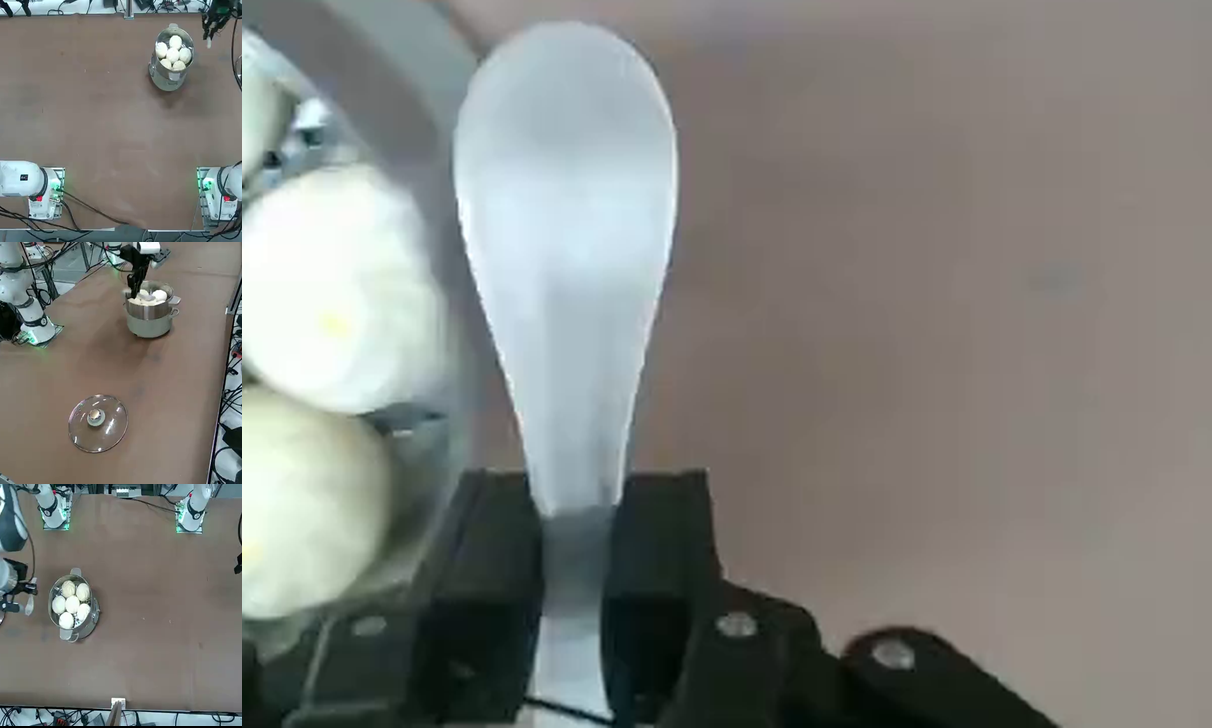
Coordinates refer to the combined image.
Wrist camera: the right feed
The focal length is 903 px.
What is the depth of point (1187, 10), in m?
0.429
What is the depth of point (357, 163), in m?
0.276
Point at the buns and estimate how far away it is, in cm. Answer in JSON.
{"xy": [336, 291], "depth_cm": 25.8}
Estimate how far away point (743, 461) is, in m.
0.490
